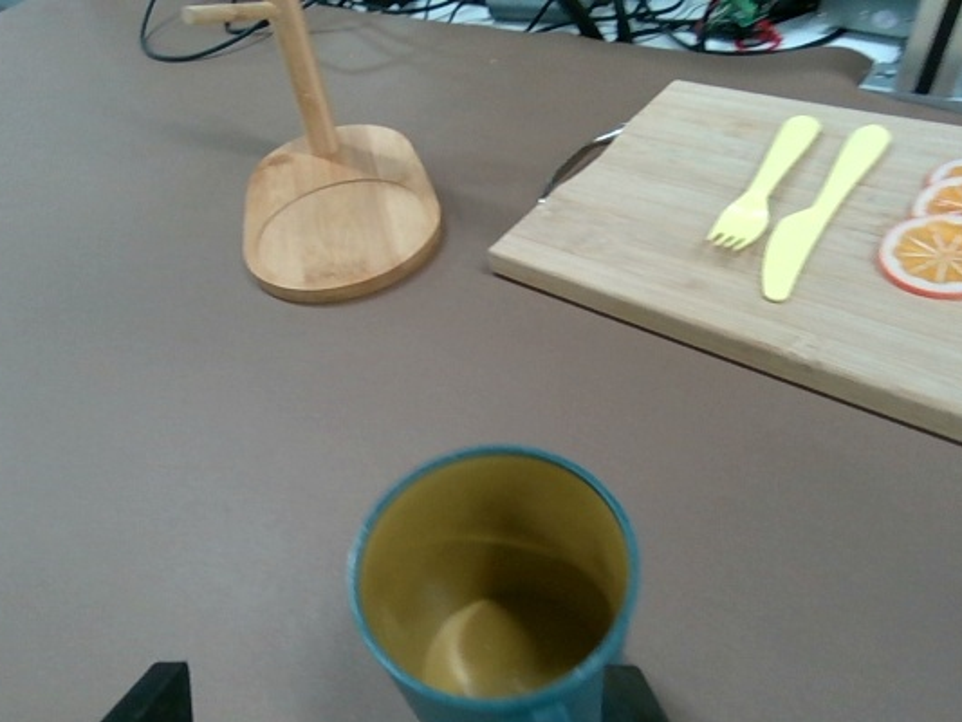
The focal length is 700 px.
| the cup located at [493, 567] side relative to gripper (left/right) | right |
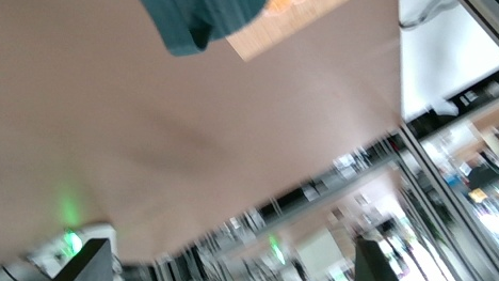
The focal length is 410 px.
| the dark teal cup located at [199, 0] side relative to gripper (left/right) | left |
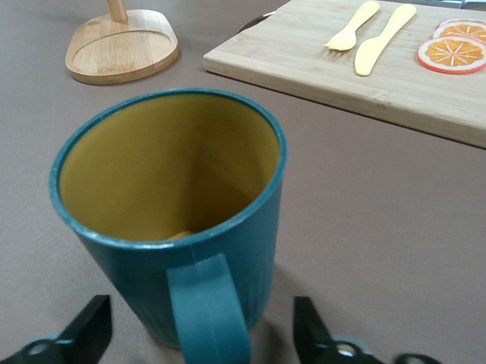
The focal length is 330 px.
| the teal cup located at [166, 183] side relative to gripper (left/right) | left |
